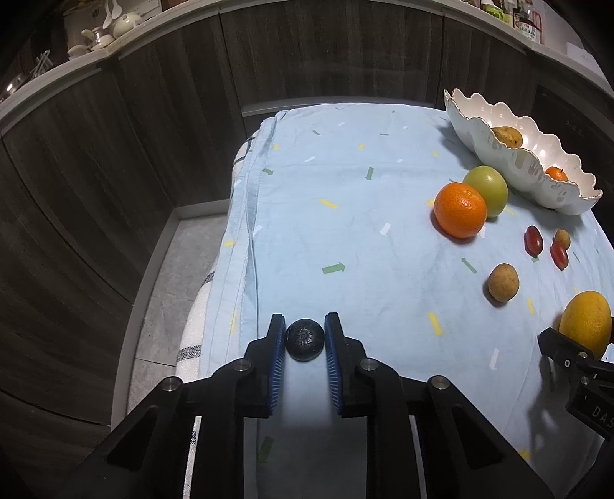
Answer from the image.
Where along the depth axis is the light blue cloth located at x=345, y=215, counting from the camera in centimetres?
Approx. 17.3cm

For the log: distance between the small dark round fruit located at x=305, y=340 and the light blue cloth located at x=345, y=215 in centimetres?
Approx. 10.1cm

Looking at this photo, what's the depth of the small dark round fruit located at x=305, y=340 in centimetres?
Approx. 11.2cm

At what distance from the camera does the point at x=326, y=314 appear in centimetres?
Approx. 12.9cm

